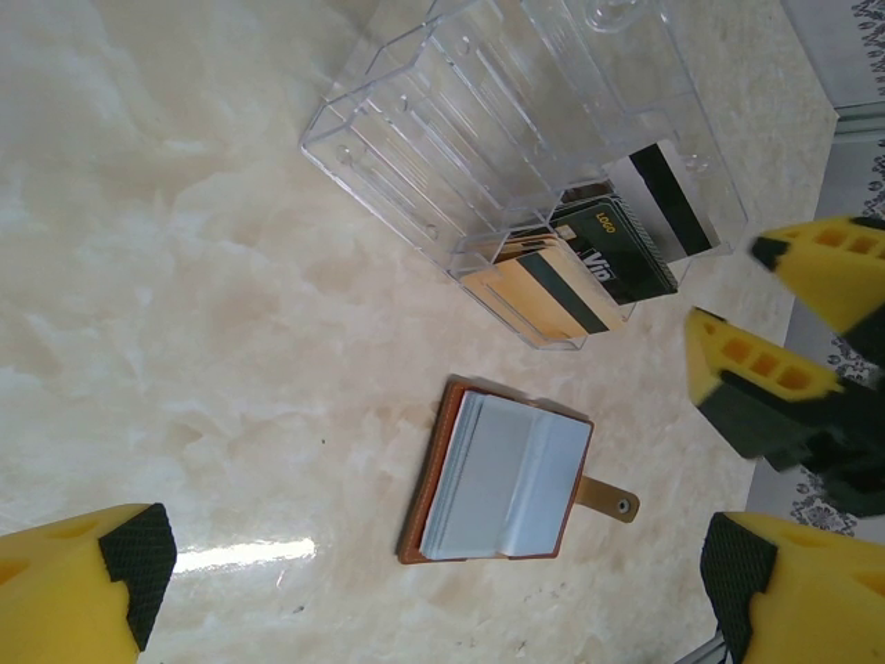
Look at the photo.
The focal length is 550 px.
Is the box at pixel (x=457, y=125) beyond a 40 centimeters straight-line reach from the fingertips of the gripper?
no
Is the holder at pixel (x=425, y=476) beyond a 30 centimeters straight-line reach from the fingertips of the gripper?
no
